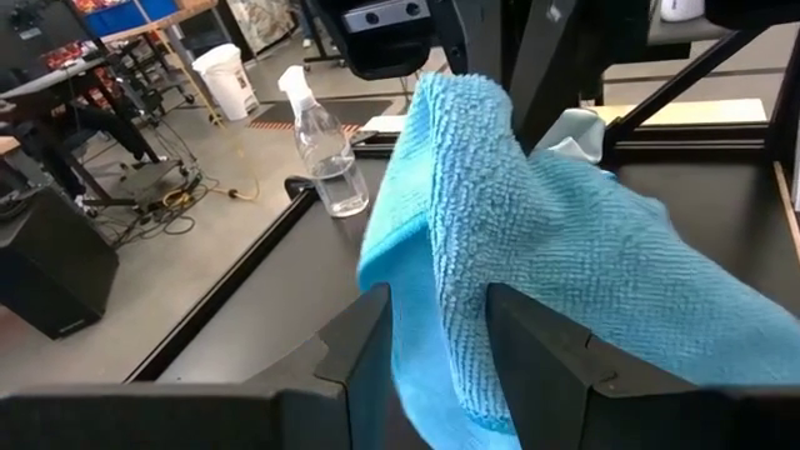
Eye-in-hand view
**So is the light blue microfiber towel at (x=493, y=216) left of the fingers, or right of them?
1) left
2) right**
2

